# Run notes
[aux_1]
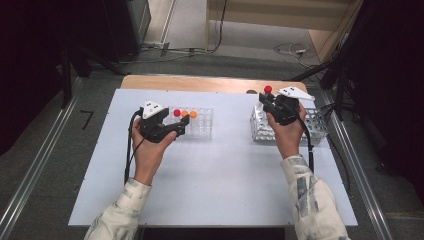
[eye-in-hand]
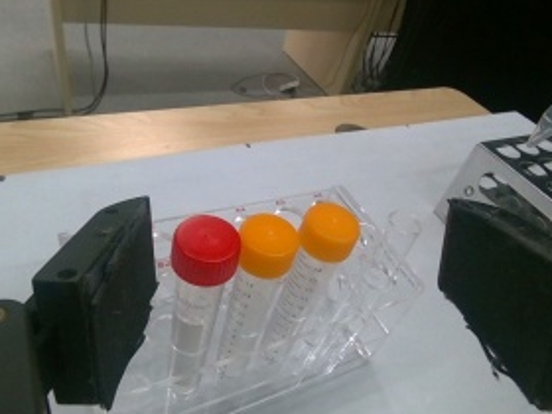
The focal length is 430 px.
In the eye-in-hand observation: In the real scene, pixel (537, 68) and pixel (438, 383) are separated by 114.5 centimeters, point to point.
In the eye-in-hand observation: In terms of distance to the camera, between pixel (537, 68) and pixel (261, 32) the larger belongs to pixel (261, 32).
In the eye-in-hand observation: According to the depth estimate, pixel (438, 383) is 25.5 centimeters from the camera.
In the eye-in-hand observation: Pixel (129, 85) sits 176.9 centimeters from the camera.
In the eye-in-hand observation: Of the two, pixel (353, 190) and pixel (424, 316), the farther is pixel (353, 190).
